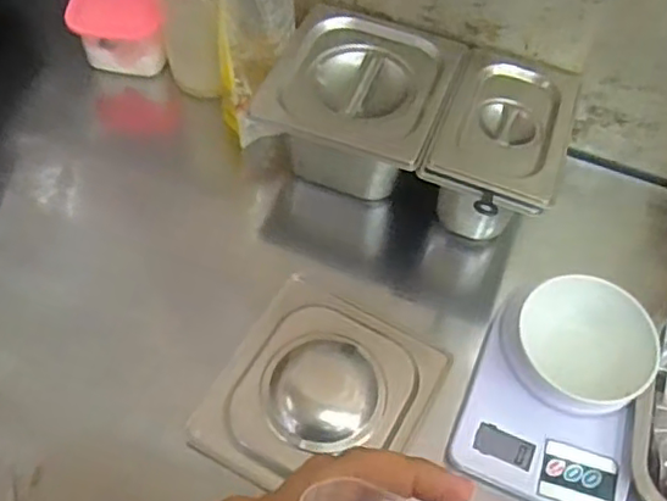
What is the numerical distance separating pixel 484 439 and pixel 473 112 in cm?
28.6

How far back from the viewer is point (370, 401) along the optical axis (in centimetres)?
58.8

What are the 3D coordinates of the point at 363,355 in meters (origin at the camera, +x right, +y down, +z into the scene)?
(0.026, 0.089, 0.616)

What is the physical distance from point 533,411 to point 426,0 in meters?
0.385

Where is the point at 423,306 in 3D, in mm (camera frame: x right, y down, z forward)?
(97, 60, 774)

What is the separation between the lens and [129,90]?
820mm

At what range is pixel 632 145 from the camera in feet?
2.367

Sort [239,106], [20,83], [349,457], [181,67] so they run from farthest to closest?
1. [20,83]
2. [181,67]
3. [239,106]
4. [349,457]

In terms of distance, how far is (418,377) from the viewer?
60.8cm

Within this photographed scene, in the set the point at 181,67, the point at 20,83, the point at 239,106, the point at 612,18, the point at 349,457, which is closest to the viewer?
the point at 349,457

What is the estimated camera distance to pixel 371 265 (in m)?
0.771

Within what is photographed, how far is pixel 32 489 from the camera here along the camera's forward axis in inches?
21.70

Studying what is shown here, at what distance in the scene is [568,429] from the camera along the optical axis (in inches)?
22.68

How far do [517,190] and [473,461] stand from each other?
222 mm

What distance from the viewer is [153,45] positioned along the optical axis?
29.84 inches

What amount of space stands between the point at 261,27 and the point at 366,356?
30.9 centimetres

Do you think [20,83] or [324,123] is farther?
[20,83]

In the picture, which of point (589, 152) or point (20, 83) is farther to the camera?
point (20, 83)

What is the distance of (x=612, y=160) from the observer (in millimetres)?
745

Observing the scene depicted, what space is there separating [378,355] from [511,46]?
31.8cm

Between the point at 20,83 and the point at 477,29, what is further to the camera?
the point at 20,83

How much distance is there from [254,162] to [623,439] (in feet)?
1.466

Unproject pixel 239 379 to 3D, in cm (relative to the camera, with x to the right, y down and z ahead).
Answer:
(-7.7, 10.6, 59.7)
